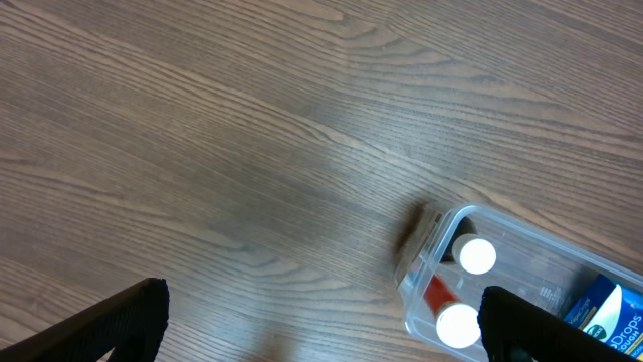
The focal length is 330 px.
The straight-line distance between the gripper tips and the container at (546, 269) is 39.9 cm.
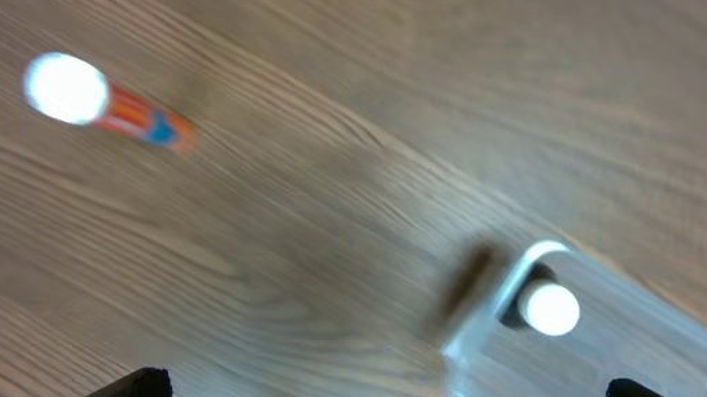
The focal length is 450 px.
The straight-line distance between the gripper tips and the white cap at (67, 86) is 24.0 cm.
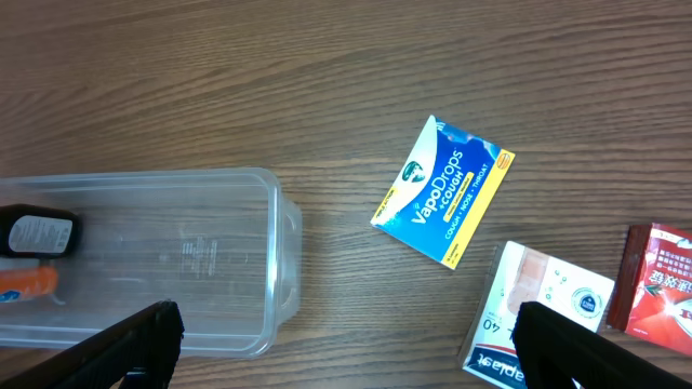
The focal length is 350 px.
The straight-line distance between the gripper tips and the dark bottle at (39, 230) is 39.3 cm.
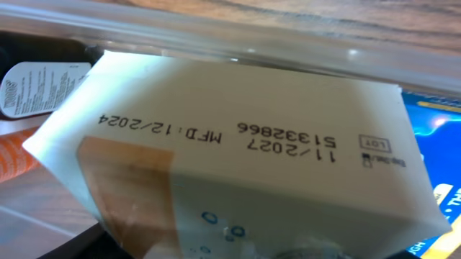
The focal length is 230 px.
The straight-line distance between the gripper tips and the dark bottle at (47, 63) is 14.1 cm.
